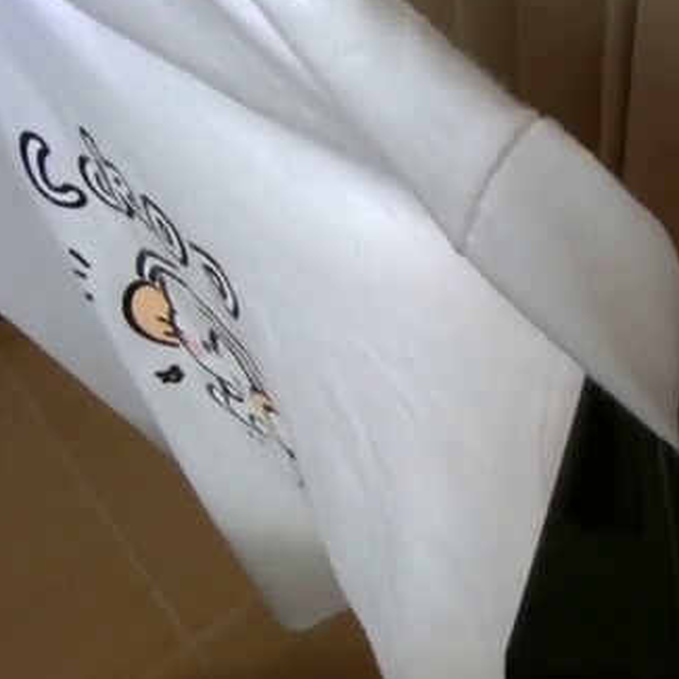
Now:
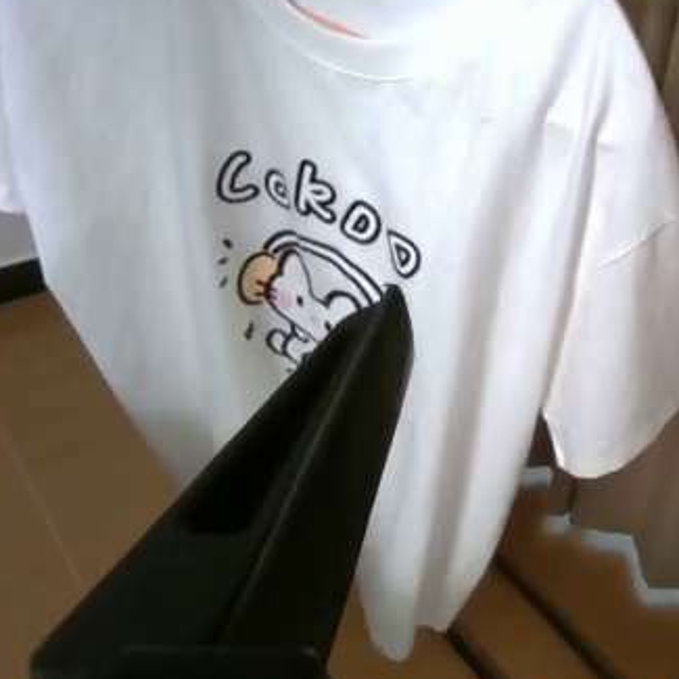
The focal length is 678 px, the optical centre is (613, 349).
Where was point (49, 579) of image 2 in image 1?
[107, 564]
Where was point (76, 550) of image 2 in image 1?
[128, 535]
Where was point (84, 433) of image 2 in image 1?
[122, 424]
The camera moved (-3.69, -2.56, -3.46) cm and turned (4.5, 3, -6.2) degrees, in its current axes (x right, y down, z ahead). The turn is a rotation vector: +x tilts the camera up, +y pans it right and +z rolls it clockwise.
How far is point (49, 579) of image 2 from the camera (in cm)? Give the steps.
In image 1: (107, 564)
Lens distortion: too large to triangulate
Depth ≈ 118.0 cm
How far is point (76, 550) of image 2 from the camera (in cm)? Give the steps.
In image 1: (128, 535)
Lens distortion: too large to triangulate
Depth ≈ 122.9 cm
